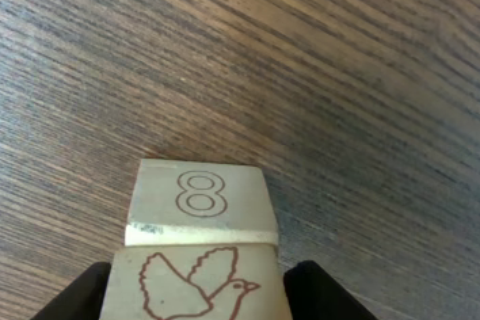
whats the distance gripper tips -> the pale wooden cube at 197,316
2.5 centimeters
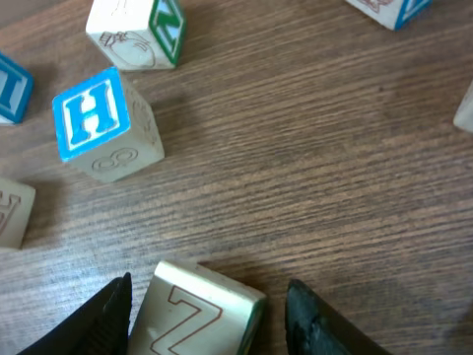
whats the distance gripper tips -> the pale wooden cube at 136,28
10.7 centimeters
